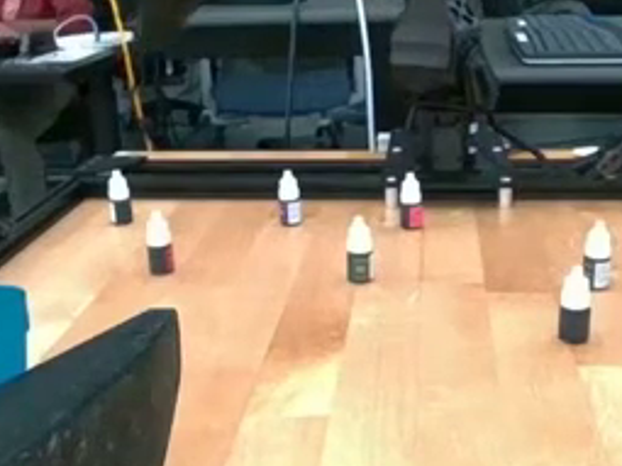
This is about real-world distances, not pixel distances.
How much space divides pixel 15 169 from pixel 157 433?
212.6 centimetres

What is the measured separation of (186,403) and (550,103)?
855 mm

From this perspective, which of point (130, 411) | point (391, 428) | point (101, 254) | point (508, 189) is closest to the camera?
point (130, 411)

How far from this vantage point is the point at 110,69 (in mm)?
2106

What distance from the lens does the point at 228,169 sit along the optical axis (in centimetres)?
83.1

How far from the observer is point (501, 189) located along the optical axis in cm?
73.4

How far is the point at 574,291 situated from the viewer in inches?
19.33

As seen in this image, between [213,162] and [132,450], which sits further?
[213,162]

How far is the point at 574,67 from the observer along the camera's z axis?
1.080 meters

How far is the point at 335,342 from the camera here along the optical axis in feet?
1.649

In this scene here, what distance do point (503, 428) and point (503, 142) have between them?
0.420m

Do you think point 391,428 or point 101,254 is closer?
point 391,428

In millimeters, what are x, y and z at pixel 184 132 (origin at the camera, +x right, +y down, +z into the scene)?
(-369, -294, 2333)

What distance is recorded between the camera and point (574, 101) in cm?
112.1

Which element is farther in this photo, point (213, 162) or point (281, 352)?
point (213, 162)

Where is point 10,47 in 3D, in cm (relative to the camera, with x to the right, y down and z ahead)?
(-77.0, -47.8, 205.4)

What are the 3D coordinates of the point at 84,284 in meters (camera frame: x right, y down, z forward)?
(-0.170, 0.038, 0.608)

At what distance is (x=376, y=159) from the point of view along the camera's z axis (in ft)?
2.680

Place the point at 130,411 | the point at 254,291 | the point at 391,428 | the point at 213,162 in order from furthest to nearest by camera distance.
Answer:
the point at 213,162, the point at 254,291, the point at 391,428, the point at 130,411

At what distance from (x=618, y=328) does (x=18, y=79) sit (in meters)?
1.670

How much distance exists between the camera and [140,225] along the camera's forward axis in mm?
718

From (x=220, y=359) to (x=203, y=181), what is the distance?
1.136 feet

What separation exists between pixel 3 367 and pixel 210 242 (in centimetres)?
26.6
